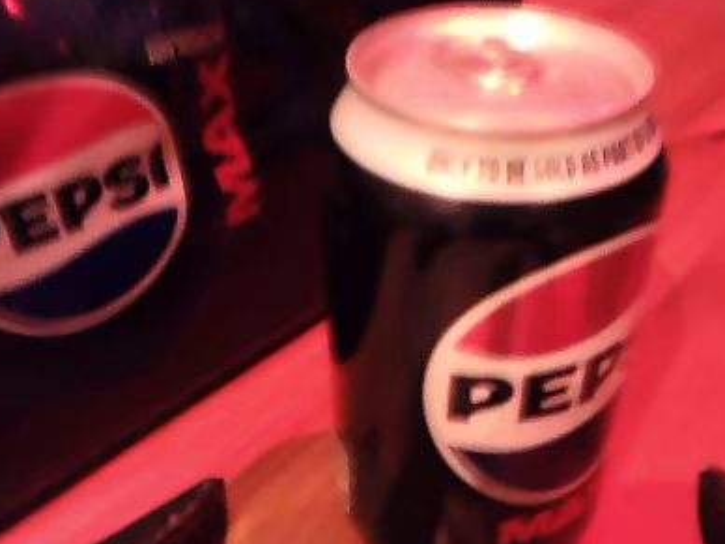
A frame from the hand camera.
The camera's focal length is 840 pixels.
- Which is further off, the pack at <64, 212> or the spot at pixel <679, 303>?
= spot at pixel <679, 303>
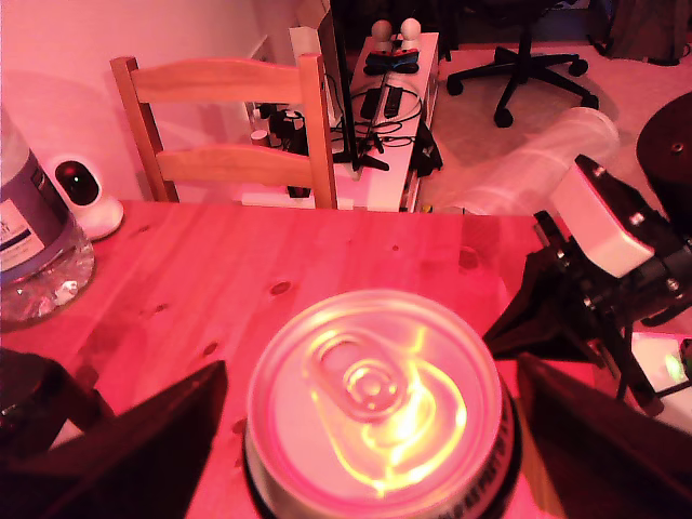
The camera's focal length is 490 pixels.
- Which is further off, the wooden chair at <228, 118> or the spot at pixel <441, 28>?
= spot at pixel <441, 28>
